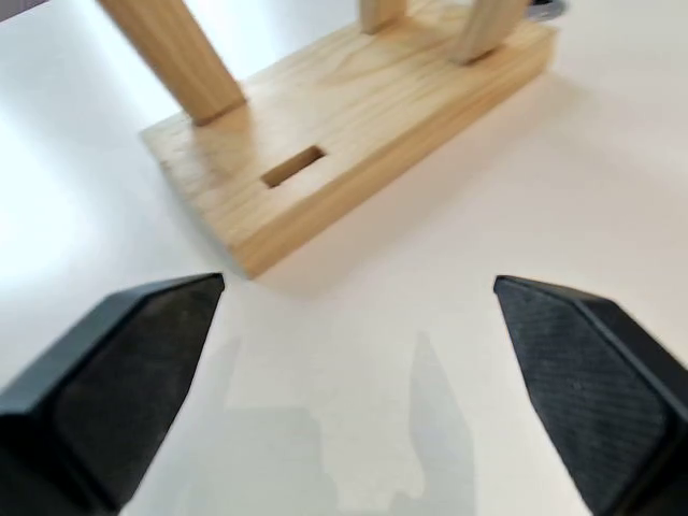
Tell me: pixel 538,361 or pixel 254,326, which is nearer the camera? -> pixel 538,361
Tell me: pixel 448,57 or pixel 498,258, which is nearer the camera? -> pixel 498,258
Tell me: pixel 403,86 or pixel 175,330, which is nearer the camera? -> pixel 175,330
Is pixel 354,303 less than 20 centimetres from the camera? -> yes
